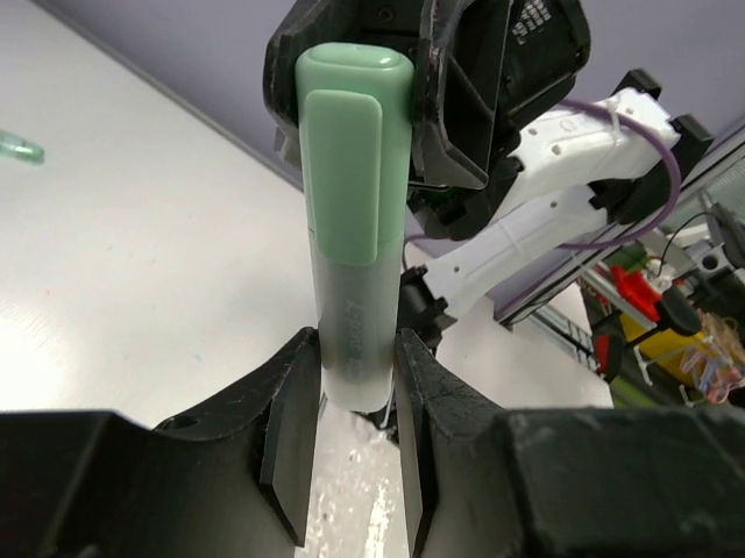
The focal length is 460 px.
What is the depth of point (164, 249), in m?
0.52
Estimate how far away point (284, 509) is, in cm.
8.4
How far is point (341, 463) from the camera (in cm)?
49.3
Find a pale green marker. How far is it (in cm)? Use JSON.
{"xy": [353, 86], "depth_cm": 8.2}
